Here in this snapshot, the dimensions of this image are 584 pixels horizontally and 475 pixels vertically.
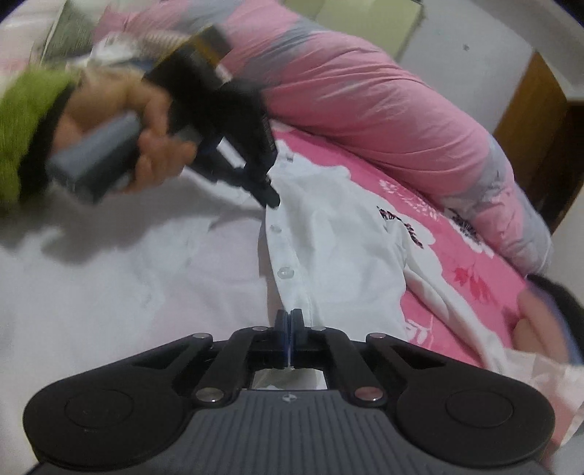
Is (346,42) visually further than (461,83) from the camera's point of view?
No

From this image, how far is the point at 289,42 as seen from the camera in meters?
0.509

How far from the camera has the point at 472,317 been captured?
0.899ft

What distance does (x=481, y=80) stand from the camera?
157.3 centimetres

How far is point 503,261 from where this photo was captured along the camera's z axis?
0.657 meters

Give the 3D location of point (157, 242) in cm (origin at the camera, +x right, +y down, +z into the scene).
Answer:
(-9.9, -0.7, 19.0)

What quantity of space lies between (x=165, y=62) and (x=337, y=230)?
229mm

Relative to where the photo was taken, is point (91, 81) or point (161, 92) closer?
point (161, 92)

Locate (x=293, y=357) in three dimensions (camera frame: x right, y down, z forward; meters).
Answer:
(0.001, 0.038, 0.094)

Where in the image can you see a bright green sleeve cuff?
[26, 124]

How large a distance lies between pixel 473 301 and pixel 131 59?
772 millimetres

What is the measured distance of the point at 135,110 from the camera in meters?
0.150

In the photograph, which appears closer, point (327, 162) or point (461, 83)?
point (327, 162)

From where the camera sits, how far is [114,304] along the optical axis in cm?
13.6

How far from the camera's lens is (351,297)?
200 millimetres

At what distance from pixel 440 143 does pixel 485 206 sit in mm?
253

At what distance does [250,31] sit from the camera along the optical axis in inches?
19.57

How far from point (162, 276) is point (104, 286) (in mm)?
41
